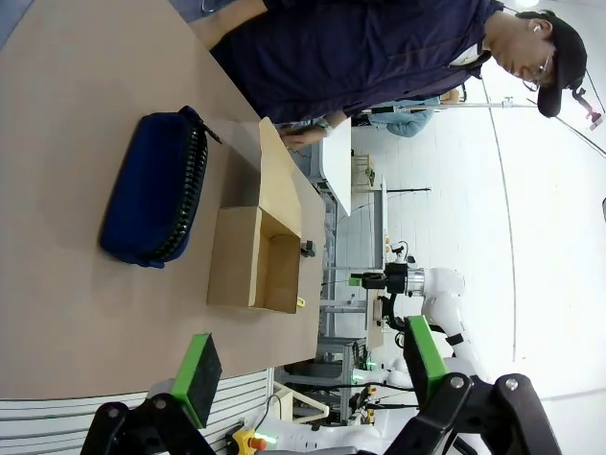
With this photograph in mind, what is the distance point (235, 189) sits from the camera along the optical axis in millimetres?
704

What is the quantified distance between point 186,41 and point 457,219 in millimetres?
4217

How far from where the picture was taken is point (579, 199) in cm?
344.8

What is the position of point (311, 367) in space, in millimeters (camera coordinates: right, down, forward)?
(69, 1201, 2834)

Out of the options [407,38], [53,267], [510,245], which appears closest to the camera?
[53,267]

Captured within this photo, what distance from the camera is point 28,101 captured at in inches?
10.48

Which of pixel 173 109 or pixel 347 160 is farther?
pixel 347 160

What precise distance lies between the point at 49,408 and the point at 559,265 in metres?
4.643

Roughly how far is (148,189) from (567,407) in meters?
4.717

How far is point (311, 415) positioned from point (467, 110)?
4.498 m

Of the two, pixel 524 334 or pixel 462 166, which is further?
pixel 462 166

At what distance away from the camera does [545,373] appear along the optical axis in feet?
10.375

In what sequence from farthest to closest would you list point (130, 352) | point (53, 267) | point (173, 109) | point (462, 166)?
point (462, 166), point (173, 109), point (130, 352), point (53, 267)

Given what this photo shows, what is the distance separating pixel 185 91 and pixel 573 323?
4.531 meters

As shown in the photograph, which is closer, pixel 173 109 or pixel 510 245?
pixel 173 109

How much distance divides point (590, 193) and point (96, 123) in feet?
16.389

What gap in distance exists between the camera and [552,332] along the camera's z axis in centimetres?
325.6

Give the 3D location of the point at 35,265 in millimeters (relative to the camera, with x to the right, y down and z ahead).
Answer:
(-278, 38, 285)

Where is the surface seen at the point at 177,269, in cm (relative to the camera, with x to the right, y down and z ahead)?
(-19.8, 6.5, 52.3)

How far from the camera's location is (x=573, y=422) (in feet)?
9.108

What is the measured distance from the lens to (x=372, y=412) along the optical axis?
2.751 metres

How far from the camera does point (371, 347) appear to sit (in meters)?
2.669

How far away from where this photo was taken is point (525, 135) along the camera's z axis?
3956 millimetres
